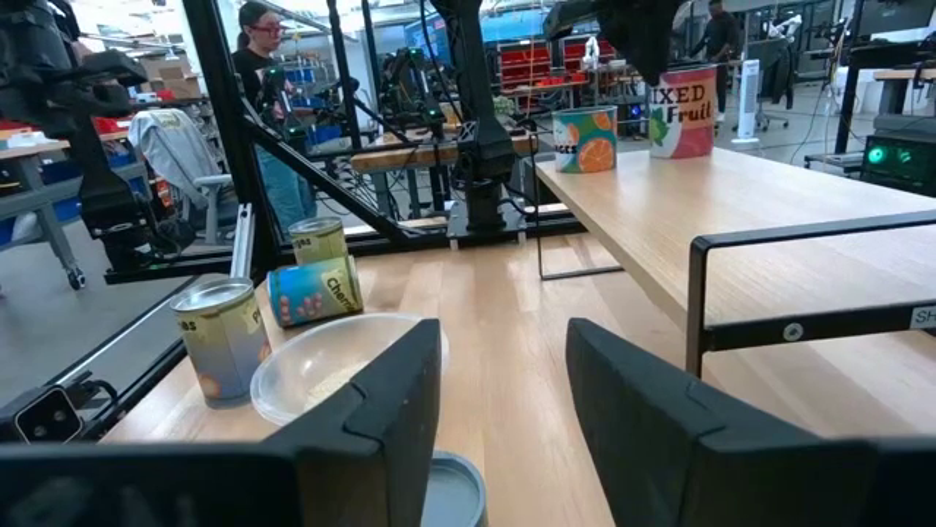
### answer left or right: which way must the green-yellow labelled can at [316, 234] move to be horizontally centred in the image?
Right.

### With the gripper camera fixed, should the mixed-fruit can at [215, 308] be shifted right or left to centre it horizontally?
Right.

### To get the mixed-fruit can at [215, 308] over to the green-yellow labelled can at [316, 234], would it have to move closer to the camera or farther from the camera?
Farther.

